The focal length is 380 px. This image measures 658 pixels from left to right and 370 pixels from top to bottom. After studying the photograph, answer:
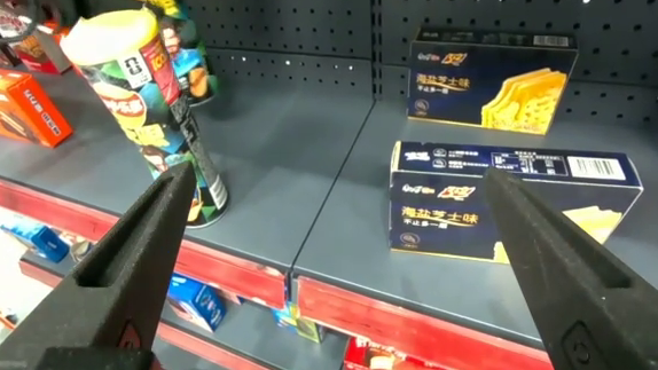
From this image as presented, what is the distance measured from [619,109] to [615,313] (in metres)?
0.463

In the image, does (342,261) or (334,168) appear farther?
(334,168)

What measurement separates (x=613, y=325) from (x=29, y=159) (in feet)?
2.176

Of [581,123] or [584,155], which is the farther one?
[581,123]

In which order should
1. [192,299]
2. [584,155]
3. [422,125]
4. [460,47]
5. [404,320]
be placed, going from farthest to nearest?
[192,299] → [422,125] → [460,47] → [404,320] → [584,155]

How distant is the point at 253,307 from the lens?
76.5 cm

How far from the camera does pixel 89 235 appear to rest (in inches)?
18.10

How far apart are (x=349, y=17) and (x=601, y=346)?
1.488ft

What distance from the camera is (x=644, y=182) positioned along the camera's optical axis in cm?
38.4

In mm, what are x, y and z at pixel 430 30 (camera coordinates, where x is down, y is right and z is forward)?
(-175, 114, 429)

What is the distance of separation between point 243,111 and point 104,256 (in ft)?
1.570

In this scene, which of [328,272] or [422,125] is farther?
[422,125]

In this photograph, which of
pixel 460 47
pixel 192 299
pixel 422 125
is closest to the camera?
pixel 460 47

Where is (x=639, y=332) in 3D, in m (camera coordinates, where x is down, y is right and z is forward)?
(0.026, 0.055, 0.069)

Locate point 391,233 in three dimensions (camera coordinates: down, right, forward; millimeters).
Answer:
(42, 55, 337)

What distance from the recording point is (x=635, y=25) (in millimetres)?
375

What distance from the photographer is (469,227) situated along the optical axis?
12.16 inches

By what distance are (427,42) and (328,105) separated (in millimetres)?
163

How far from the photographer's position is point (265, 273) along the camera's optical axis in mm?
361

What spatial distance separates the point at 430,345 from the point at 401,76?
0.328m

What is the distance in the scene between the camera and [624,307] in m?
0.073

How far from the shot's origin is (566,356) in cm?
8.5

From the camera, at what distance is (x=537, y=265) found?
95mm
